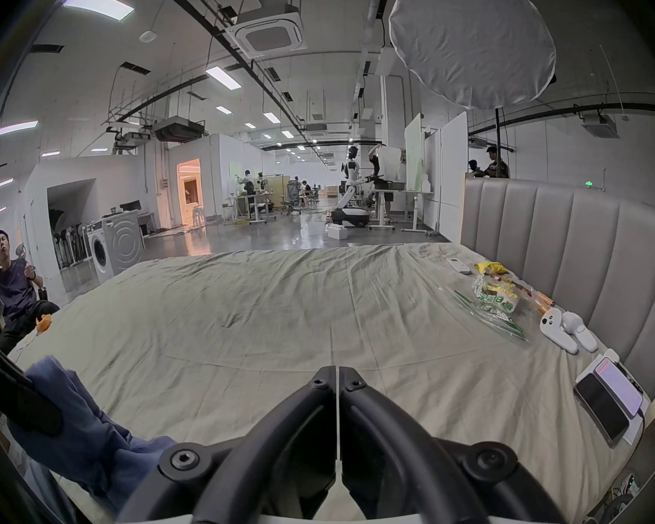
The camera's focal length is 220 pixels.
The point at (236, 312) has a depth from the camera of 21 inches.
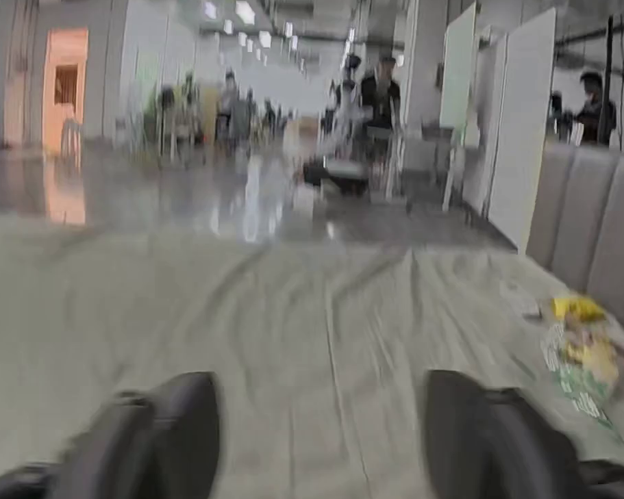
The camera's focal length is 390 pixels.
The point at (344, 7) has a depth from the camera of 268 inches.
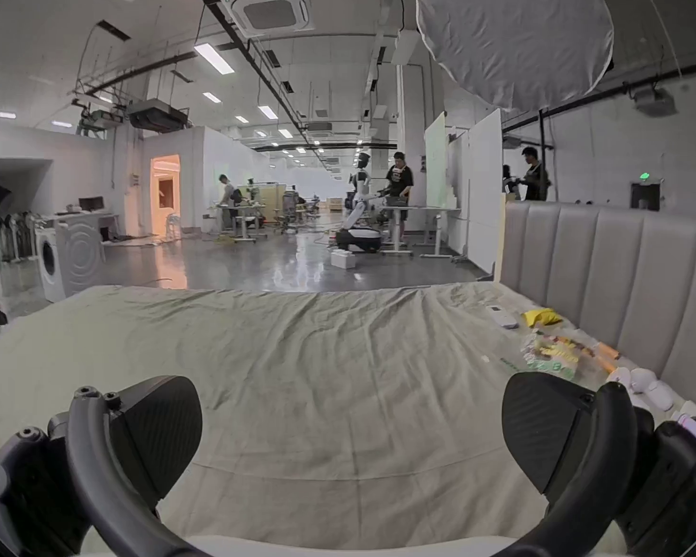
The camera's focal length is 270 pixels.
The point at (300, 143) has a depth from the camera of 273 inches.
